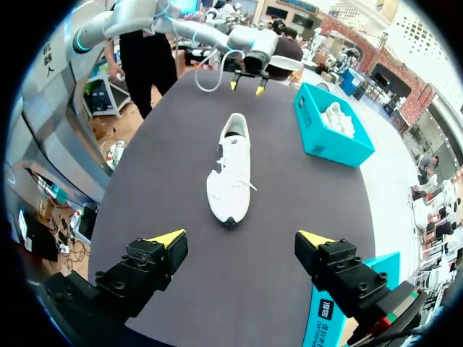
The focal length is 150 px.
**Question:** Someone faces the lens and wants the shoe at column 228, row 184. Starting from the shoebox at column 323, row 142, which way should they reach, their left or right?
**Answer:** Right.

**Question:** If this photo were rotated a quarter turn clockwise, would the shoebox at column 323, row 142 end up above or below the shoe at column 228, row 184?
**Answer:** Below.

